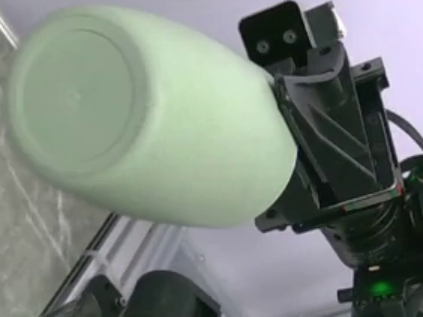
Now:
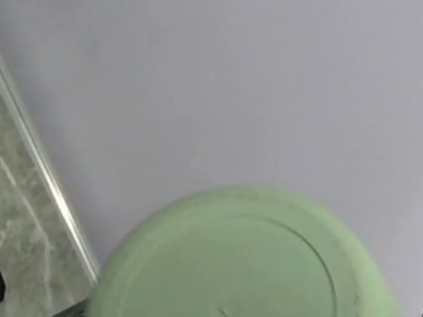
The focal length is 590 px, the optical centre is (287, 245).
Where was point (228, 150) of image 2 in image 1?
out of view
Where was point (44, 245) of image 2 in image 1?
out of view
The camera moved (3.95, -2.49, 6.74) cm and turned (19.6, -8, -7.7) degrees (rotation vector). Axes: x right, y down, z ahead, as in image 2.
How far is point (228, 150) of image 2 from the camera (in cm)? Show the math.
Match in image 1: out of view, so can't triangulate
Depth by eye ~ 60.0 cm
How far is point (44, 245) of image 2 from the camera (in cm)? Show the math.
Match in image 1: out of view, so can't triangulate
Depth by eye ~ 57.7 cm
